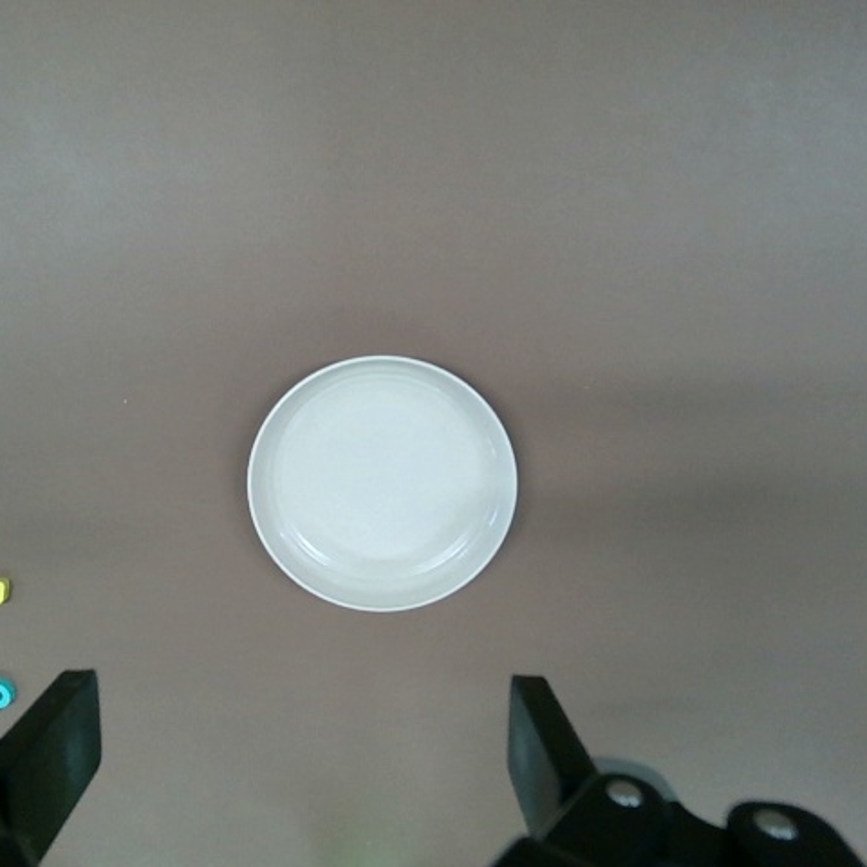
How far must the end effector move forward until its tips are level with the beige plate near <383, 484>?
14.7in.

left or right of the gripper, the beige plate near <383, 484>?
Right.

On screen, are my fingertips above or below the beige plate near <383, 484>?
Below.

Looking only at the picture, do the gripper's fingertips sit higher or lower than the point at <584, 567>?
Lower.

